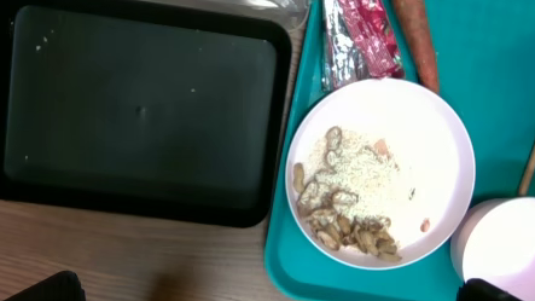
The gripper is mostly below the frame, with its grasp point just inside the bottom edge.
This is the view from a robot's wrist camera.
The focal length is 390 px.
Does the white plate @ (389, 108) lie left or right of the jaws?
=> right
The gripper tips — how far from the teal tray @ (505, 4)?
=> about 42.0 centimeters
What is the distance between the camera and the white plate @ (389, 108)?
=> about 38.2 centimeters
